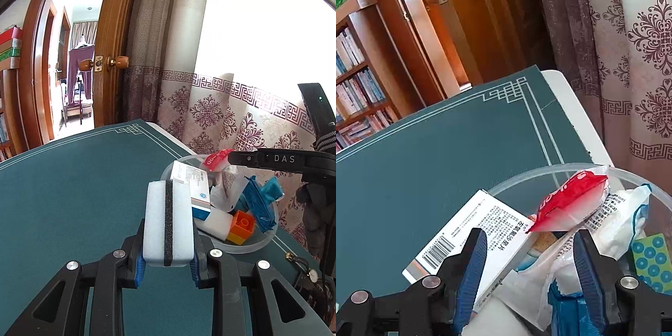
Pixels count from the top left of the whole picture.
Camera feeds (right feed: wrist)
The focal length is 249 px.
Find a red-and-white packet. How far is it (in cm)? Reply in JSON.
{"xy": [574, 200], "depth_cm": 16.2}
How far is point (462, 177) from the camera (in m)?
0.31
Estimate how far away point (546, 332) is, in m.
0.14
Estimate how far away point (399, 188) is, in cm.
33.1
